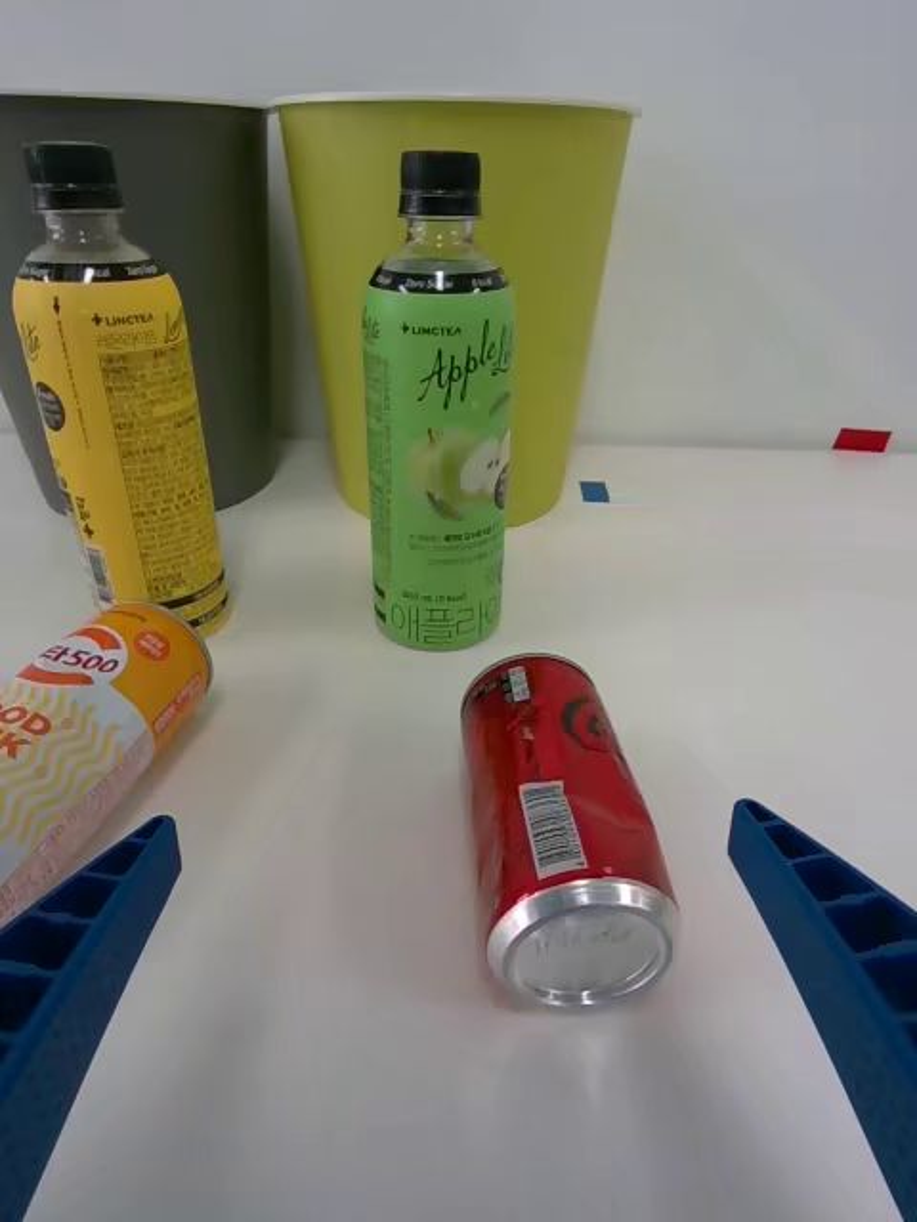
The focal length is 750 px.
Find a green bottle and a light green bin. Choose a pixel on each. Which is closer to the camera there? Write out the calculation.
Green bottle: pixel (442, 436), depth ≈ 30.3 cm
Light green bin: pixel (554, 268), depth ≈ 40.0 cm
Compare the depths: 30.3 < 40.0
Closer: green bottle
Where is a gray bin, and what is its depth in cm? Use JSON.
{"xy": [214, 230], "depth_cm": 40.5}
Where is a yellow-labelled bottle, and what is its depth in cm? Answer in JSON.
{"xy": [119, 417], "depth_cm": 29.5}
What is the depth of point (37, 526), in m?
0.469
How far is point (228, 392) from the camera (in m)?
0.459
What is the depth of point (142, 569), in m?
0.330
